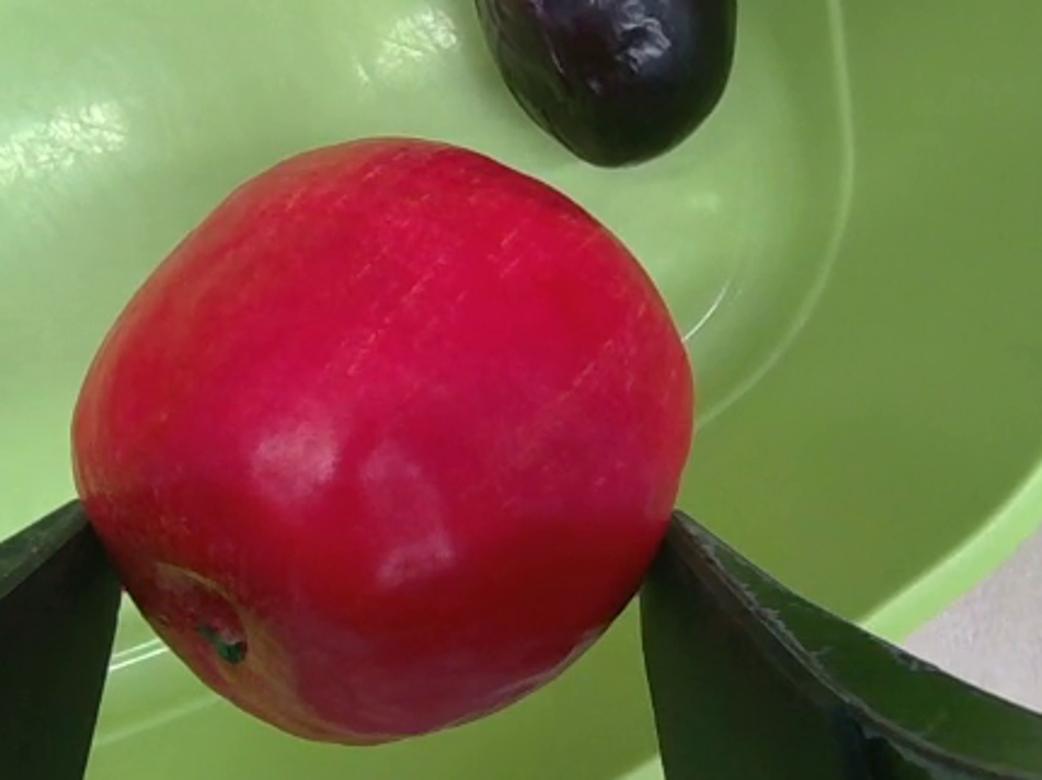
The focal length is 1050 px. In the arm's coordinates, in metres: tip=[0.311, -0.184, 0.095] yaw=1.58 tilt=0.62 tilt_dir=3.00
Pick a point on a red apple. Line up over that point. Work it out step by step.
Red apple: at (379, 432)
Where the gripper would land: (381, 523)
Gap right in the picture ≈ -0.003 m
Gap up in the picture ≈ 0.024 m
Picture right, in the arm's axes = (cos(yaw), sin(yaw)) = (cos(1.58), sin(1.58)) = (-0.009, 1.000)
Picture up, in the arm's axes = (-sin(yaw), cos(yaw)) = (-1.000, -0.009)
Move = gap right × picture right + gap up × picture up = -0.003 × (-0.009, 1.000) + 0.024 × (-1.000, -0.009) = (-0.024, -0.003) m
Goal = tip + move = (0.311, -0.184) + (-0.024, -0.003) = (0.287, -0.187) m
Length of the move = √((-0.024)² + (-0.003)²) = 0.024 m
Lined up before the move (within 0.02 m)? 0.024 ≥ 0.02, so no
